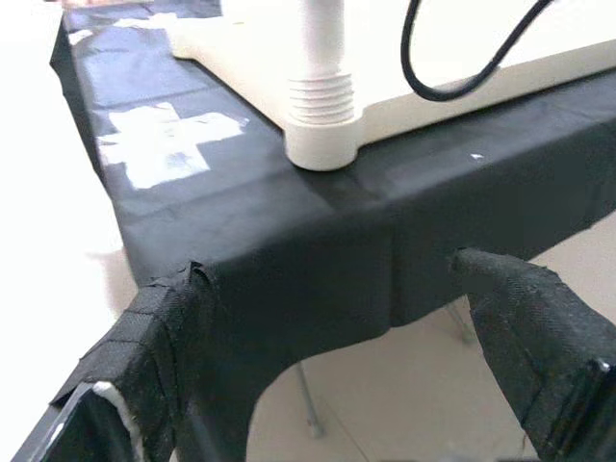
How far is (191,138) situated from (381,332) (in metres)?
0.21

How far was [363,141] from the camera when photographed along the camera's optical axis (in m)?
0.28

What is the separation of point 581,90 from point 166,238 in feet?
1.27

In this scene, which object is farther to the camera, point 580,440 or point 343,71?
point 343,71

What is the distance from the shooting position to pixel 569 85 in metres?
0.38

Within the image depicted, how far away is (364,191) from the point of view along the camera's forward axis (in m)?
0.25

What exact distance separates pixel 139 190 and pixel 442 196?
7.71 inches

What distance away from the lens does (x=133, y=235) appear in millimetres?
218

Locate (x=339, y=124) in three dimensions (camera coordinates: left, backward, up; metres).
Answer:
(-0.016, -0.243, 0.066)

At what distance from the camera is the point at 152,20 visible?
0.61 metres

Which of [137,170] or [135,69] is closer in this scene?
[137,170]

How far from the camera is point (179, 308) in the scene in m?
0.08

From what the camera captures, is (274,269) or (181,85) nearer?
(274,269)

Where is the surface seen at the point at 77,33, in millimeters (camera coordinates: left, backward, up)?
(337, -558, 284)

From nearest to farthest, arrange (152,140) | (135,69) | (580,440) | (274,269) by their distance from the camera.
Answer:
(580,440) → (274,269) → (152,140) → (135,69)

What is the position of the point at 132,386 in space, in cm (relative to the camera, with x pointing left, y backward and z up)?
(2.9, -6.2, -2.5)

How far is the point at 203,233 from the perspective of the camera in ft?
0.71

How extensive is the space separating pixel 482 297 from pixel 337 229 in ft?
0.47

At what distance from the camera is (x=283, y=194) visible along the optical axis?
0.24m

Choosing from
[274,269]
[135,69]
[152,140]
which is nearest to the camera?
[274,269]

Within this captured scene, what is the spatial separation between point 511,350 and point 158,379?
0.07 meters

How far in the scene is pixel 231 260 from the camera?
20.5cm

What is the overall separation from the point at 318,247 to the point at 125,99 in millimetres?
263
